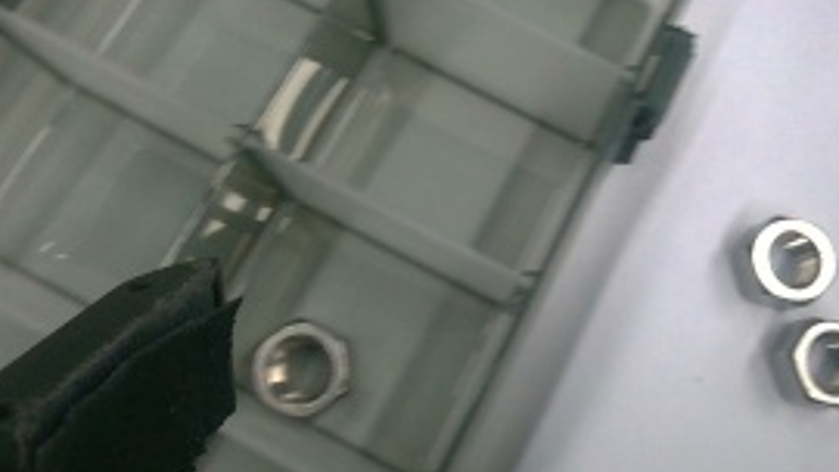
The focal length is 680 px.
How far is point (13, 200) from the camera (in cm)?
16.2
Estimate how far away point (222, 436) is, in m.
0.155
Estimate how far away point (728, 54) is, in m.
0.185
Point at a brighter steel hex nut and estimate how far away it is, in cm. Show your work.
Location: (834, 355)
Opposite edges: (834, 324), (834, 405)
Apparent size = 405 − 324 = 81 px
True size ≈ 1.9 cm
Depth = focal length × true size / apparent size = 680 × 1.9 / 81 = 16.0 cm
